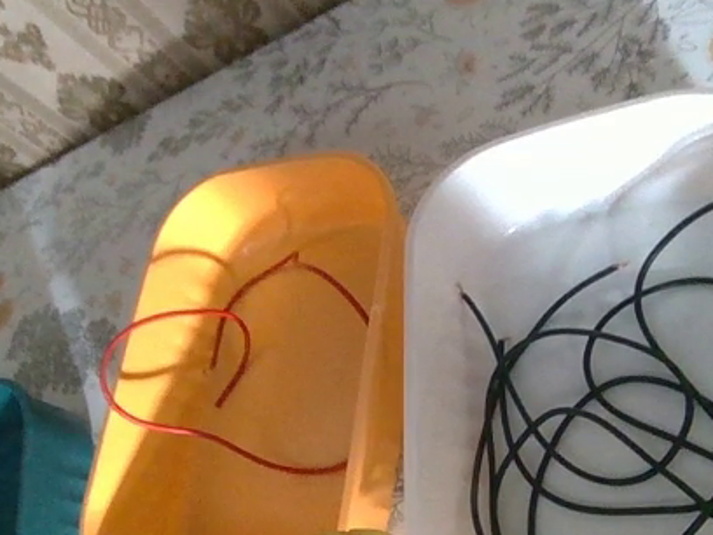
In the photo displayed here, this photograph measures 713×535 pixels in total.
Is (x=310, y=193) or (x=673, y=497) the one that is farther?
(x=310, y=193)

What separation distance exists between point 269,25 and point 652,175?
0.334 metres

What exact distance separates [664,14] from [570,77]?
0.057 meters

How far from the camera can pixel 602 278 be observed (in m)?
0.329

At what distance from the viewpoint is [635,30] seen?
0.382 metres

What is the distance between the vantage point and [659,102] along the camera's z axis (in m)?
0.284

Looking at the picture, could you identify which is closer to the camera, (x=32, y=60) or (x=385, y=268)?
(x=385, y=268)

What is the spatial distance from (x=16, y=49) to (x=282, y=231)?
28.5 centimetres

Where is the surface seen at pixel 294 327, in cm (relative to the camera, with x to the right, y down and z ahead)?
(-3.7, 3.6, 40.9)

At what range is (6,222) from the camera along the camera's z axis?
0.629 m

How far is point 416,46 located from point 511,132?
105mm

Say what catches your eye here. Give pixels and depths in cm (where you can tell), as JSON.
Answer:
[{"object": "white tub", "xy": [546, 186], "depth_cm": 33.4}, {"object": "black cable", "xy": [652, 446]}, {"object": "orange tub", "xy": [285, 170], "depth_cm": 38.3}]

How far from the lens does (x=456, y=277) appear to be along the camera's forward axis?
0.343 m

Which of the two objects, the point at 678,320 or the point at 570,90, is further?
the point at 570,90

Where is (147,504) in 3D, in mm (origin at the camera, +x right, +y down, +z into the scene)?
(-119, 135, 377)

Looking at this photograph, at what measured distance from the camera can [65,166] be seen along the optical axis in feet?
2.015

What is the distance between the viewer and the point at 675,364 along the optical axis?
11.62 inches

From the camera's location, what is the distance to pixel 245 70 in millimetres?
538
